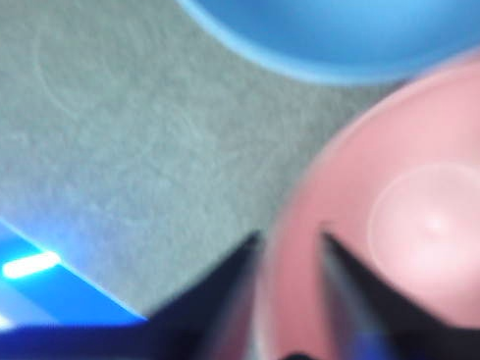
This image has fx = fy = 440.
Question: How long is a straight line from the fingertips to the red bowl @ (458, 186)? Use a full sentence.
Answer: The Euclidean distance from the gripper fingertips to the red bowl @ (458, 186) is 0.084 m.

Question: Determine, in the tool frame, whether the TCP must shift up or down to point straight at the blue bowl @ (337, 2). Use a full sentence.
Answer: For pointing at the blue bowl @ (337, 2), the required vertical shift in the end effector's frame is up.

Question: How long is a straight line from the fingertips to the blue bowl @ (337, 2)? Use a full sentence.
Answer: The Euclidean distance from the gripper fingertips to the blue bowl @ (337, 2) is 0.101 m.

